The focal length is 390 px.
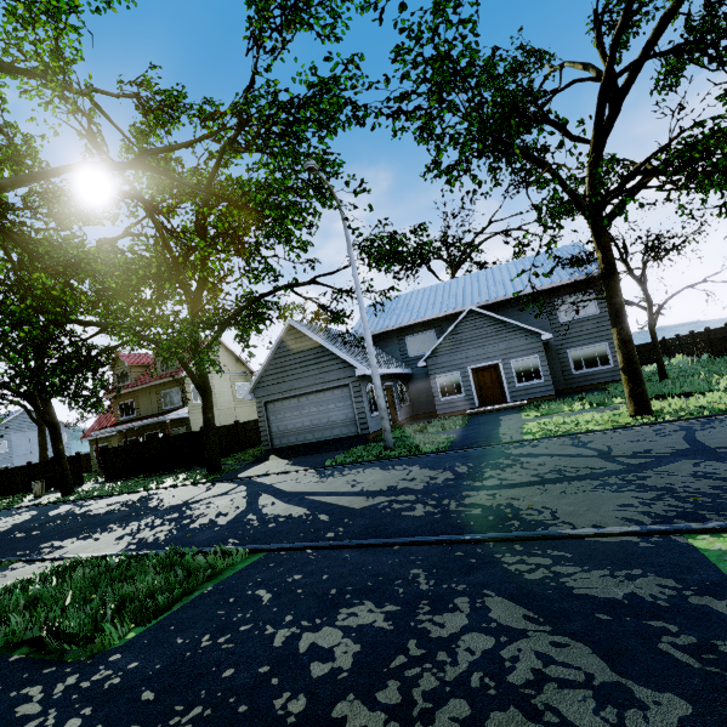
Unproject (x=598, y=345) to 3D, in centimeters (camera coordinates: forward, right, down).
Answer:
(2155, 1293, -99)

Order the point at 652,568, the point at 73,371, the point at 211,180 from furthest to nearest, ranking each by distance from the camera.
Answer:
1. the point at 73,371
2. the point at 211,180
3. the point at 652,568

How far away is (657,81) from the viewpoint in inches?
528

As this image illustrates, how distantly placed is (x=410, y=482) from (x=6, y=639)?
685cm

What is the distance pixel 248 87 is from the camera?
1329cm

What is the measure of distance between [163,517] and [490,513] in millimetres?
8765

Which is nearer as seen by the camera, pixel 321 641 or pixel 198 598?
pixel 321 641

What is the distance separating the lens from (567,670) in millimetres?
2496

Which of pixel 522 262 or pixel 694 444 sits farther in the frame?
pixel 522 262

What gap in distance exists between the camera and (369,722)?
2.36 metres

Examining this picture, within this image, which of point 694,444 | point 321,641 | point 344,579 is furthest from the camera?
point 694,444

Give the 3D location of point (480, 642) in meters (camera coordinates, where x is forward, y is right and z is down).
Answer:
(2.92, 0.87, 2.09)

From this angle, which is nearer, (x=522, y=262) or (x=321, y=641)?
(x=321, y=641)

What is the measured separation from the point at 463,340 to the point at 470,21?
1588cm

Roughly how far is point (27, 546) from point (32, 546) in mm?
260

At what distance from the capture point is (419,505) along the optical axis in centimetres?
702

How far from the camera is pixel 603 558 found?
3927mm

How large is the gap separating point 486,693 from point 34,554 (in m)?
11.2

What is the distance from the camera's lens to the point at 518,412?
17.2m

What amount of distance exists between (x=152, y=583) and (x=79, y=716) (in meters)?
2.54

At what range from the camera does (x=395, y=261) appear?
1922 centimetres

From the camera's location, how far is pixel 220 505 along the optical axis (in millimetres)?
10489

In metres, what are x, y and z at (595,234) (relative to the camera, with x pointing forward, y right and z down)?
(11.21, 6.63, -3.68)
